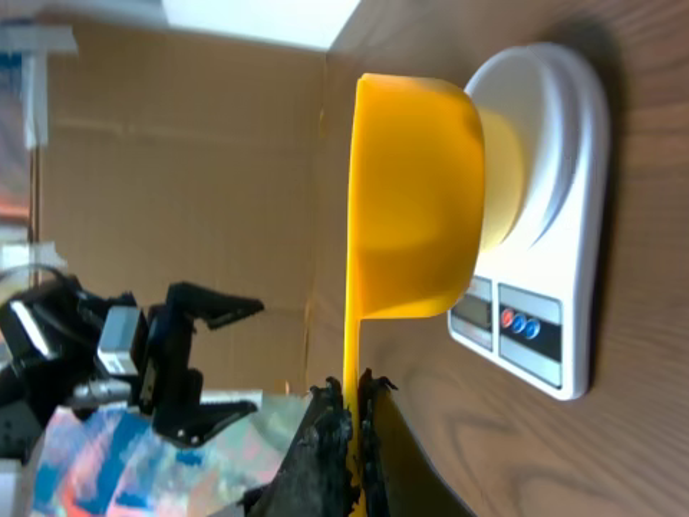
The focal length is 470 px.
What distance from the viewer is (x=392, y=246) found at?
0.327 feet

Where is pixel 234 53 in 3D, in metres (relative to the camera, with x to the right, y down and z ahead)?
(-0.243, -0.453, 1.021)

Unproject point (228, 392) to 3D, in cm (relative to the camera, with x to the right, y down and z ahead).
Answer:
(-27.5, 31.8, 110.2)

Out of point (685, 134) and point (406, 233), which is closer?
point (406, 233)

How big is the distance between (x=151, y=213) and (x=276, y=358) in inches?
17.32

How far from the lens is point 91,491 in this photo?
1.046 m

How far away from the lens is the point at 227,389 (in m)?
1.103

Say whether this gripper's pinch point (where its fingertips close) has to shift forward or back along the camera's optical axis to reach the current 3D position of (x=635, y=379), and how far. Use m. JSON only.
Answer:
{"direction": "forward", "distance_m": 0.152}

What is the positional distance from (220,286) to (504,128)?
879 millimetres

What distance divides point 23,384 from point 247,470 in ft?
2.720

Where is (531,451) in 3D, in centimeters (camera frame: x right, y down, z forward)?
(13.0, 13.4, 32.4)

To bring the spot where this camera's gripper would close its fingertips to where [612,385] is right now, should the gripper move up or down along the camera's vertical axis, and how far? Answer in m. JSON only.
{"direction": "down", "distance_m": 0.037}

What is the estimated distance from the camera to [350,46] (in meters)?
0.861

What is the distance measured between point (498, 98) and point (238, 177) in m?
0.814

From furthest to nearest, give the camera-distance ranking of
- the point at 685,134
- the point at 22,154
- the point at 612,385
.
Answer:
1. the point at 22,154
2. the point at 612,385
3. the point at 685,134

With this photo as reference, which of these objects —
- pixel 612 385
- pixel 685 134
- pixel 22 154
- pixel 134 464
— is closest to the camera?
pixel 685 134

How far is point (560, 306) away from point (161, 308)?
336 millimetres

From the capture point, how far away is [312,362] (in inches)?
42.08

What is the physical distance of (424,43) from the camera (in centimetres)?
53.5

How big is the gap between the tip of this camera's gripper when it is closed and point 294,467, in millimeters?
28

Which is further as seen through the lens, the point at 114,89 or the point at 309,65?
the point at 309,65

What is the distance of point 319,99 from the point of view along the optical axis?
1073 mm

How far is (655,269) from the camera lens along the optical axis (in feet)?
0.781

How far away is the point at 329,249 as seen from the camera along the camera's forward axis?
953 mm

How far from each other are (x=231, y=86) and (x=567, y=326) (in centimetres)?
94.4

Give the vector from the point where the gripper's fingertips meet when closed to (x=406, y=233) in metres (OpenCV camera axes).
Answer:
(0.015, -0.040, 0.005)

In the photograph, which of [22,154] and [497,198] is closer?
[497,198]
